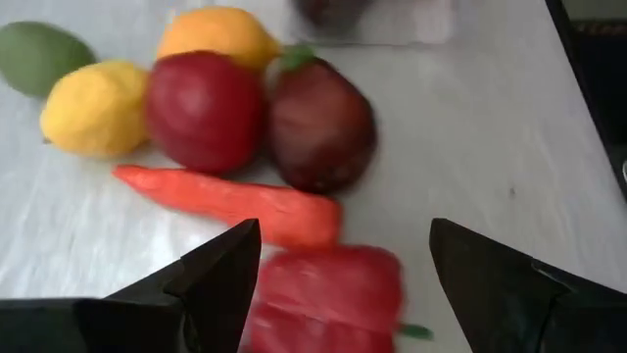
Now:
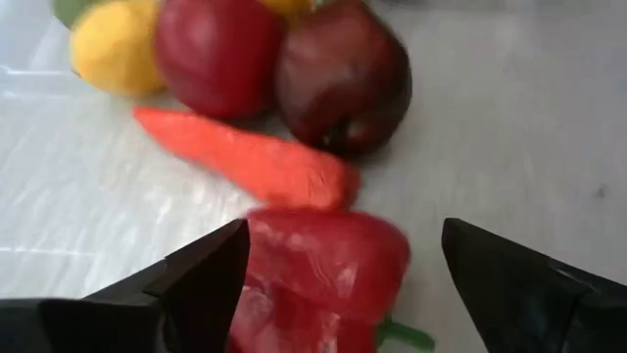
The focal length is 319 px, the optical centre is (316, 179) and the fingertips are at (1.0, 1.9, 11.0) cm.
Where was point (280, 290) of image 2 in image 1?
[300, 317]
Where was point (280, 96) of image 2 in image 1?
[275, 153]
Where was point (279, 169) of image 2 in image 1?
[281, 215]
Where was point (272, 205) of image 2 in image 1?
[277, 245]
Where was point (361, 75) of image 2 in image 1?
[346, 134]
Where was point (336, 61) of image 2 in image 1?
[325, 124]
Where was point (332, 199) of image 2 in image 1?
[329, 233]
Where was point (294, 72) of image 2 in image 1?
[287, 133]
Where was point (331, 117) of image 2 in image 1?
[323, 167]
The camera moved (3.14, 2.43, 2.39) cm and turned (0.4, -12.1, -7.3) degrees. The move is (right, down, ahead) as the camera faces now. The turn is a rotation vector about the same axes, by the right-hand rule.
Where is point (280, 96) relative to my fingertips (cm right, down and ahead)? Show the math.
Same point in image 1: (275, 153)
Lens distortion: small
Without the rotation = (275, 153) rotated by (-0.4, 12.1, 7.3) degrees = (346, 155)
Parallax in x = 346 - 280 = 66 px
Pixels from centre = 346 - 316 = 30 px
Depth = (focal length × move right - pixels from centre × move ahead) / parallax = (319 × 3.14 - 30 × 2.39) / 66 = (1001.66 - 71.7) / 66 = 929.96 / 66 = 14.1 cm
Right of the camera = (x - centre x) × depth / focal length = (280 - 316) × 14.1 / 319 = -1.6 cm
Down from the camera = (y - centre y) × depth / focal length = (96 - 179) × 14.1 / 319 = -3.7 cm
From the fingertips = (right, down, depth) - fingertips = (-1.6, -3.7, 14.1) - (1.0, 1.9, 11.0) = (-2.6, -5.6, 3.1) cm
If I closed now, would that point be between the fingertips? no
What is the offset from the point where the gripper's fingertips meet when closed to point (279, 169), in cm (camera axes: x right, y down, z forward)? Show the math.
Same point in image 1: (281, 215)
Lens distortion: small
Without the rotation = (281, 215) rotated by (-0.4, 12.1, 7.3) degrees = (344, 217)
Parallax in x = 344 - 279 = 65 px
Pixels from centre = 344 - 316 = 28 px
Depth = (focal length × move right - pixels from centre × move ahead) / parallax = (319 × 3.14 - 28 × 2.39) / 65 = (1001.66 - 66.92) / 65 = 934.74 / 65 = 14.4 cm
Right of the camera = (x - centre x) × depth / focal length = (279 - 316) × 14.4 / 319 = -1.7 cm
Down from the camera = (y - centre y) × depth / focal length = (169 - 179) × 14.4 / 319 = -0.5 cm
From the fingertips = (right, down, depth) - fingertips = (-1.7, -0.5, 14.4) - (1.0, 1.9, 11.0) = (-2.7, -2.4, 3.4) cm
If I closed now, would that point be between the fingertips? no
